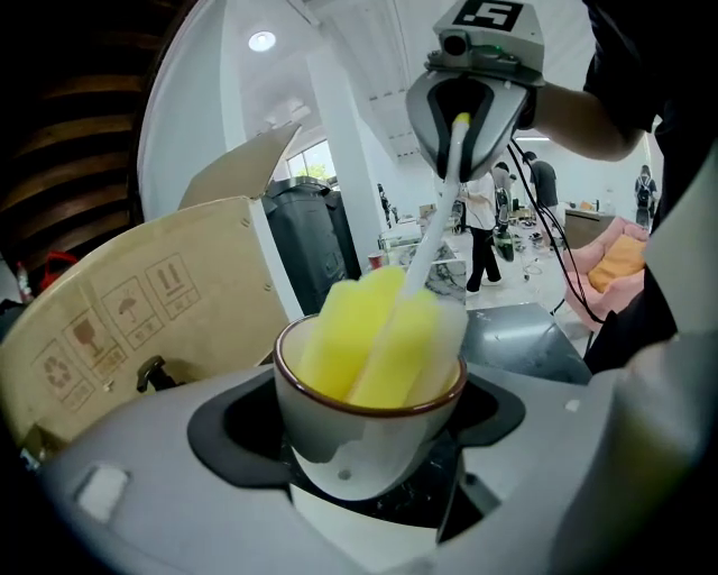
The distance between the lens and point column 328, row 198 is 128.1 centimetres.
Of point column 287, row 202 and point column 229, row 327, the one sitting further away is point column 287, row 202.
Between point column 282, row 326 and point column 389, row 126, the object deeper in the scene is point column 389, row 126.
